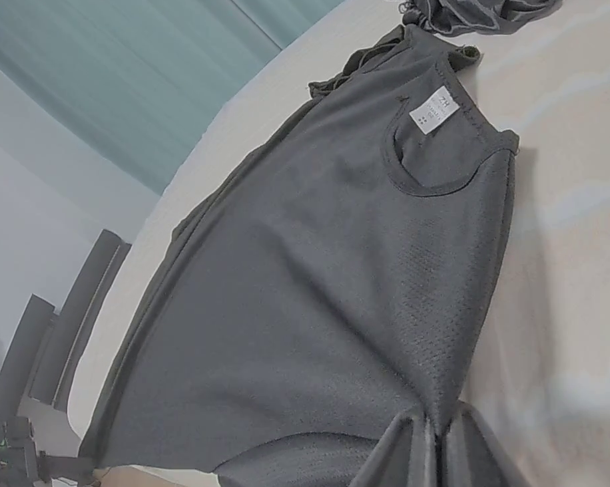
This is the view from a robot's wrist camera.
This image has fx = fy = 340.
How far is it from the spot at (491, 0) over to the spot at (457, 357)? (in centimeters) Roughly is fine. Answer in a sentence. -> The estimated distance from the spot at (457, 357) to the spot at (491, 0) is 29 cm.
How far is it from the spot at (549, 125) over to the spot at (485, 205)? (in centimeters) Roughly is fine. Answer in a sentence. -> The estimated distance from the spot at (485, 205) to the spot at (549, 125) is 7 cm.
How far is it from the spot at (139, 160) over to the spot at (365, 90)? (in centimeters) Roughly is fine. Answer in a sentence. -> The estimated distance from the spot at (365, 90) to the spot at (139, 160) is 263 cm.
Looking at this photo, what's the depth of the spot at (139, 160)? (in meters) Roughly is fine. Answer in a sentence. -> From the viewpoint of this photo, the spot at (139, 160) is 2.55 m away.
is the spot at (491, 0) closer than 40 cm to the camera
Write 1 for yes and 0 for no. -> 1
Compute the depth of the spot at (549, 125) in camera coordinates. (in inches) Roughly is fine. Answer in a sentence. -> Looking through the camera, the spot at (549, 125) is about 6 in away.
